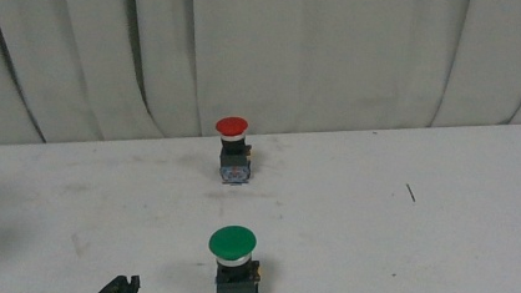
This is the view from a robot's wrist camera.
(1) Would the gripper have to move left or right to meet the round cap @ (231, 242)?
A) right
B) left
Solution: B
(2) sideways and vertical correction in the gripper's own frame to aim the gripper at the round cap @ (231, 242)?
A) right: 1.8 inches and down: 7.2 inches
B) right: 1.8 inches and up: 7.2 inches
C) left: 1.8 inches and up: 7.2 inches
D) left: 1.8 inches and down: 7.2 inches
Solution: D
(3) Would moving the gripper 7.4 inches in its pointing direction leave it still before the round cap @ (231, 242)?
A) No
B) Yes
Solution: B
